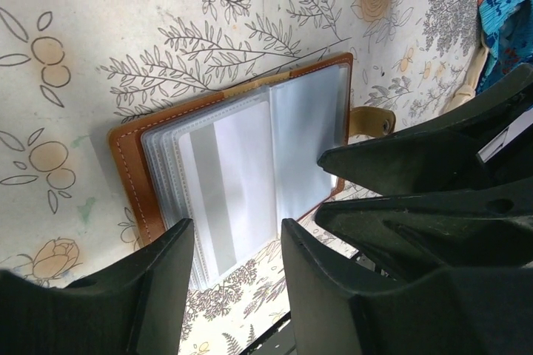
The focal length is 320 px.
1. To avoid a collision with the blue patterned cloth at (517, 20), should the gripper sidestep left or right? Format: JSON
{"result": "left"}
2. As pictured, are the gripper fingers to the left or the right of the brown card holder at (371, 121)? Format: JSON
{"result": "left"}
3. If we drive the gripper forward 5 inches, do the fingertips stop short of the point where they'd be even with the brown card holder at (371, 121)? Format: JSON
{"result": false}
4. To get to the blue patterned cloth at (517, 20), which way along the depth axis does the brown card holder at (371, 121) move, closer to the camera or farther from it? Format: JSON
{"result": "farther"}
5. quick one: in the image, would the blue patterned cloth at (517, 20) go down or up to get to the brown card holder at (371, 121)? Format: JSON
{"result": "down"}
